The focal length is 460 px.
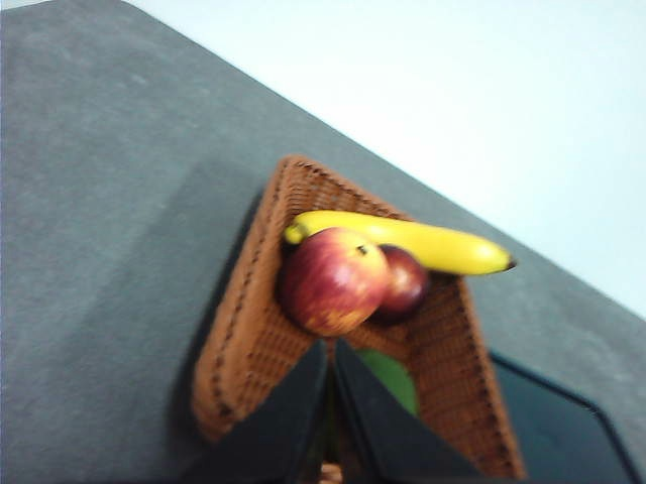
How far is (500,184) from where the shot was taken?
0.763m

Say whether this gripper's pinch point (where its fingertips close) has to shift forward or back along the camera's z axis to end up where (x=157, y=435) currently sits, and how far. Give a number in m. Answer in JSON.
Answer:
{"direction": "forward", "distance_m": 0.102}

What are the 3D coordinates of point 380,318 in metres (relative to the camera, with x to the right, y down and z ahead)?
(0.039, 0.060, 0.363)

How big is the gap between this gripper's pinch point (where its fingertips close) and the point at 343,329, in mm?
195

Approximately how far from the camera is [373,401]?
0.088 meters

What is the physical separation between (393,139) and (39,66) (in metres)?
0.477

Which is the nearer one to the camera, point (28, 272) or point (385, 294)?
point (28, 272)

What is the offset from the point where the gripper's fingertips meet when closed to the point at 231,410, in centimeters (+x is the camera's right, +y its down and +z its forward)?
(-4.1, 3.9, 6.5)

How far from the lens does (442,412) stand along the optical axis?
31.7 cm

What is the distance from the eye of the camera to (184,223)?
35.0 centimetres

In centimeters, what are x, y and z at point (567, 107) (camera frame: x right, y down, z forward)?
(35.2, -20.1, 68.5)

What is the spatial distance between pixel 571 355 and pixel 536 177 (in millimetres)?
303

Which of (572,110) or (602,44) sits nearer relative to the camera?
(602,44)

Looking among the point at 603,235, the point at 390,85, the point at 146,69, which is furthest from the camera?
the point at 603,235

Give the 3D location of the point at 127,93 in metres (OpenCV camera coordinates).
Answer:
(-0.195, -0.144, 0.443)

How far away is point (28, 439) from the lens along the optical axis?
0.194 m

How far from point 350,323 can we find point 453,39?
1.601ft

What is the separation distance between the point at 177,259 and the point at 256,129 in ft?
0.918

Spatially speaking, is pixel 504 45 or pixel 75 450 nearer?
pixel 75 450

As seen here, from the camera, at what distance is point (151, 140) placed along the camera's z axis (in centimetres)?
40.6

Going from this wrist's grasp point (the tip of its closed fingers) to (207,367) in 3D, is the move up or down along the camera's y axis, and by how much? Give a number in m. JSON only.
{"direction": "down", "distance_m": 0.025}

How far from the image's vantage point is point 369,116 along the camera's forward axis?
2.291 feet

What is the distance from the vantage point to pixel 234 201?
411mm

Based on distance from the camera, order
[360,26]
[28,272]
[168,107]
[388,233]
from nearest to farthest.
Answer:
[28,272], [388,233], [168,107], [360,26]

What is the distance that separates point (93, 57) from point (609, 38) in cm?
64.5

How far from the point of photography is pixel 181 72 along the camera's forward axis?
21.67 inches

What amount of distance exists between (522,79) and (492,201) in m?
0.203
